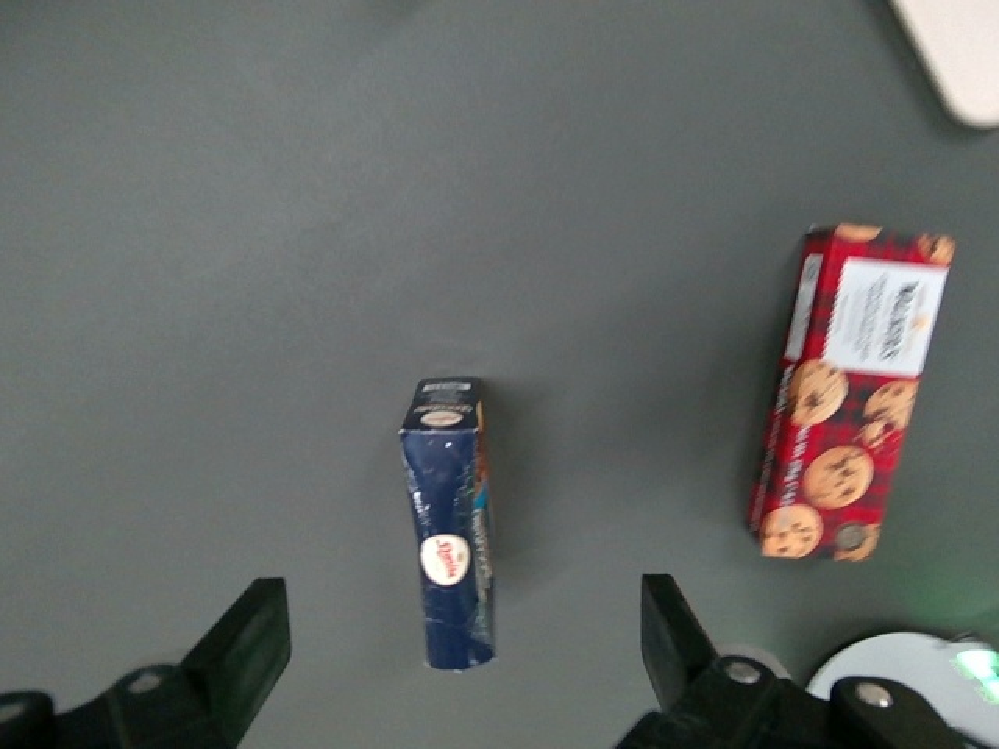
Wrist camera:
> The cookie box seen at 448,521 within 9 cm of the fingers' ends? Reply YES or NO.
NO
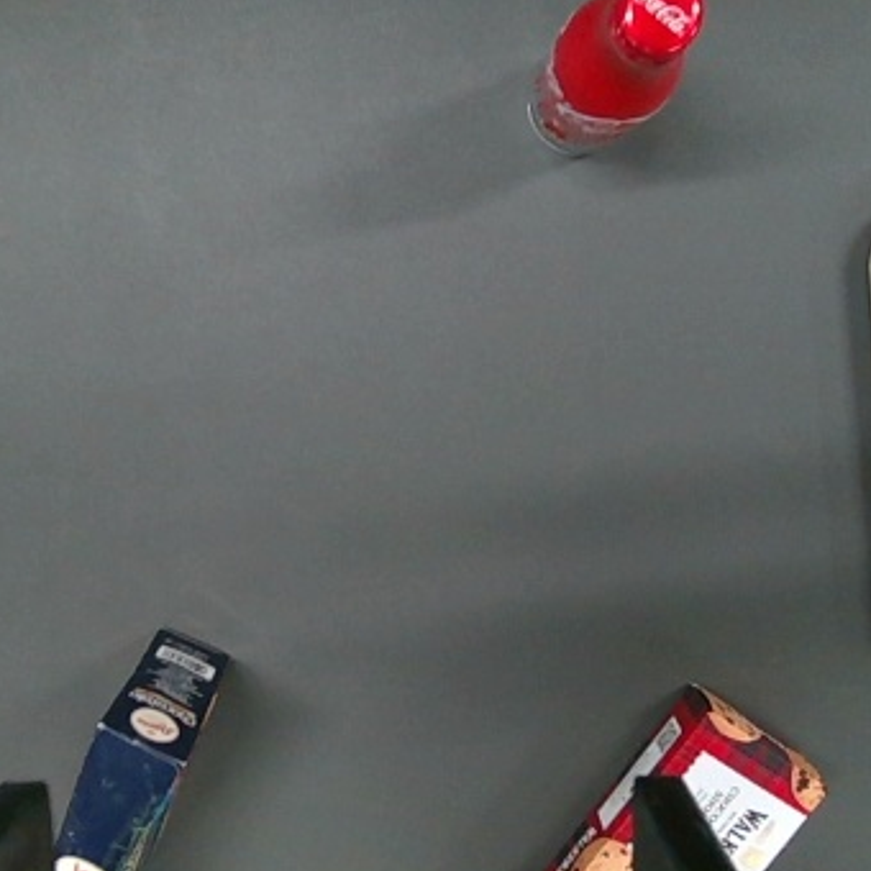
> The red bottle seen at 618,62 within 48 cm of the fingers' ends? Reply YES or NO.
YES
